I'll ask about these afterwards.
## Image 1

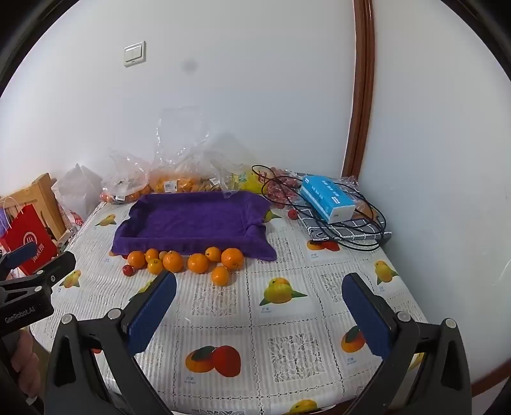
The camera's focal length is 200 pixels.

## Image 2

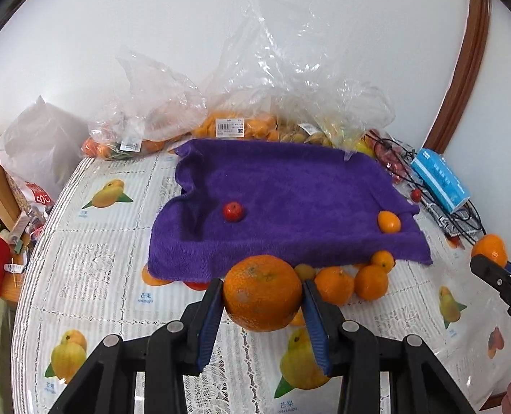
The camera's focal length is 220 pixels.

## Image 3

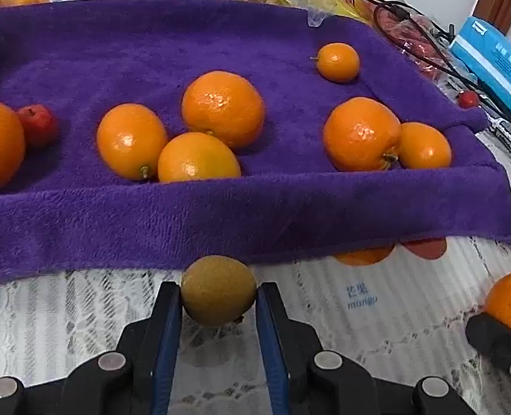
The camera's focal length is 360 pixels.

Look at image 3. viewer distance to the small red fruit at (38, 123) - 0.15 m
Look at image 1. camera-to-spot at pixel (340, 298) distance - 0.32 m
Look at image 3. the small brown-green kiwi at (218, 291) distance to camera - 0.11 m
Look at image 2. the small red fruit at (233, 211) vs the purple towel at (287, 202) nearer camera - the small red fruit
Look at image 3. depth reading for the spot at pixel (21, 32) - 0.20 m
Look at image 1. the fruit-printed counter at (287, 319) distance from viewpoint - 0.29 m
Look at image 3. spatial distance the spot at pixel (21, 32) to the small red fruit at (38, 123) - 0.13 m
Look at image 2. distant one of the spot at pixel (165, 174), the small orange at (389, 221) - the spot at pixel (165, 174)
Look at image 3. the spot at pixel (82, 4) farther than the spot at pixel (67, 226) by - 0.11 m
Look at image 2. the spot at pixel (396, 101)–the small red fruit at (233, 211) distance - 0.57 m
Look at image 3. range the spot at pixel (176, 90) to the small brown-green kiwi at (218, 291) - 0.15 m
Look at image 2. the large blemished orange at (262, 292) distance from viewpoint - 0.10 m
